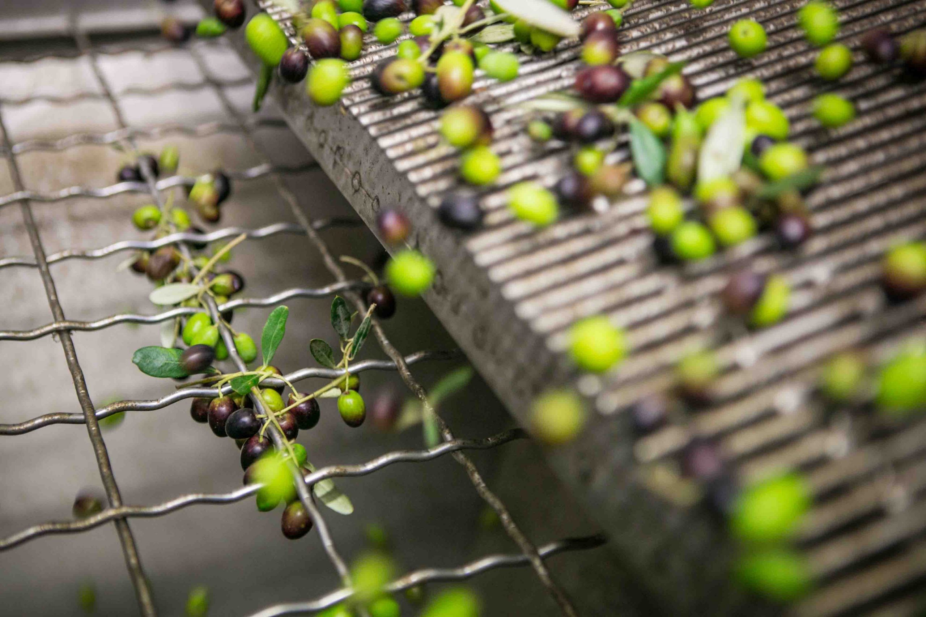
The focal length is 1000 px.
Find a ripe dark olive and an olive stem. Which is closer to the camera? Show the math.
Ripe dark olive: at (602, 83), depth ≈ 38.7 cm
Olive stem: at (219, 257), depth ≈ 47.2 cm
Comparison: 38.7 < 47.2
Answer: ripe dark olive
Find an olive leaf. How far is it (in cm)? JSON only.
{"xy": [723, 143], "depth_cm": 36.6}
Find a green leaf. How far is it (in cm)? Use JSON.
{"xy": [791, 183], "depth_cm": 35.0}
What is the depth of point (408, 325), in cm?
61.4
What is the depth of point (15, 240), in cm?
60.9
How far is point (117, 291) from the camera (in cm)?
62.1
